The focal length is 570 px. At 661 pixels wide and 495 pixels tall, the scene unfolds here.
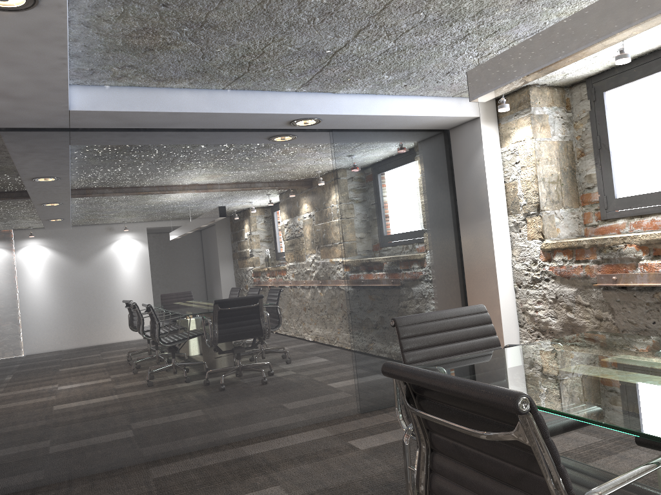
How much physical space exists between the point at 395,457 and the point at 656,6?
244cm

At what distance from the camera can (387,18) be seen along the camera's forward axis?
2.56 m

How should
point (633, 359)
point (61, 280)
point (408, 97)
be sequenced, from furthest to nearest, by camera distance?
point (408, 97) > point (61, 280) > point (633, 359)

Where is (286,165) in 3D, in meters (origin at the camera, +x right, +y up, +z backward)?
(-0.30, 0.56, -3.91)

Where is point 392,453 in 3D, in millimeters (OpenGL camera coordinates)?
(340, -1136, -3153)

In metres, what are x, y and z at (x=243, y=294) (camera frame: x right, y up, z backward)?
(-0.57, -0.31, -3.73)

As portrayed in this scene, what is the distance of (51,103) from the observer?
2.85 m

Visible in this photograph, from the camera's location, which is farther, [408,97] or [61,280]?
[408,97]

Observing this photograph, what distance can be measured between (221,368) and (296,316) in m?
0.61

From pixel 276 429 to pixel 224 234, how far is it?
1.33m

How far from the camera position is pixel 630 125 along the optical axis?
364cm

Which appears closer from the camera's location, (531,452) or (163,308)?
(531,452)

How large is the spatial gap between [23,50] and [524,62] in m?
1.84

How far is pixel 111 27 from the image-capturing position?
238 centimetres

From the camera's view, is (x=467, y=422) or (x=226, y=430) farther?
(x=226, y=430)

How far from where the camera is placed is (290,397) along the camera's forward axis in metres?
3.82

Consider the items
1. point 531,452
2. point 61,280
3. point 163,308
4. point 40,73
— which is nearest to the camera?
point 531,452

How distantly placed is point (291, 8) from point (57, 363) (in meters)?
2.34

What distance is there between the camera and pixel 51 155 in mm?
3317

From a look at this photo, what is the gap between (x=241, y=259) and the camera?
374cm

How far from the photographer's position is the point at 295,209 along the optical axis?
3.92 meters

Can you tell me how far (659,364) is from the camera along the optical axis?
1.62m

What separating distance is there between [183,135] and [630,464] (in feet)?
10.0
